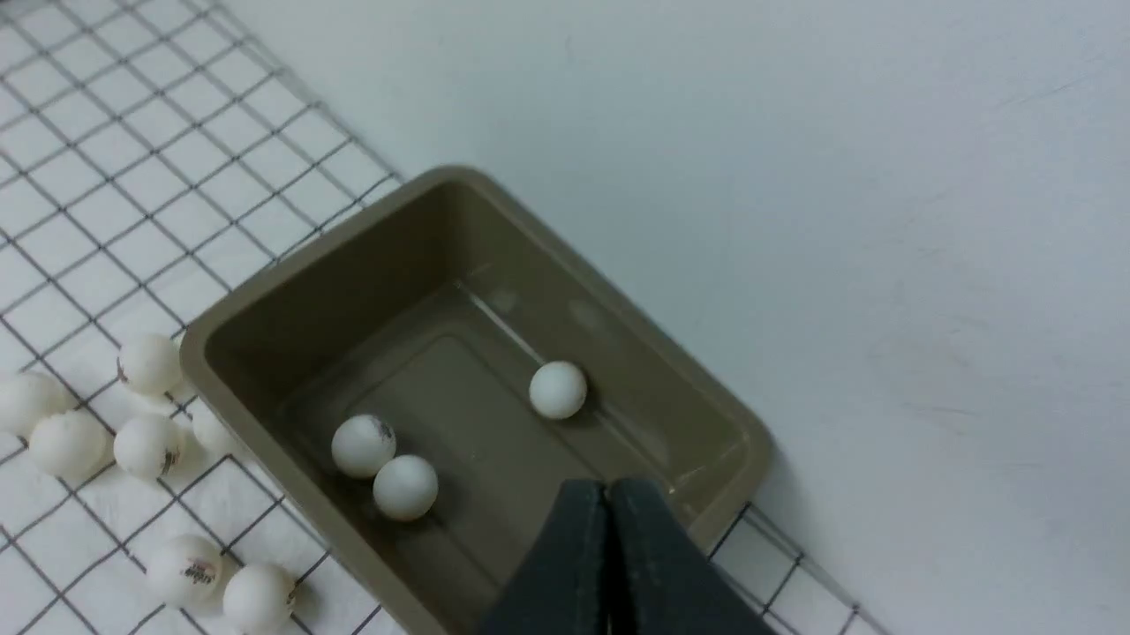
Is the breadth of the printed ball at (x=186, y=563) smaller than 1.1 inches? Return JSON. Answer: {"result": false}
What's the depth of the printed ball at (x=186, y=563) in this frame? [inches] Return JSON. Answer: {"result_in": 18.5}
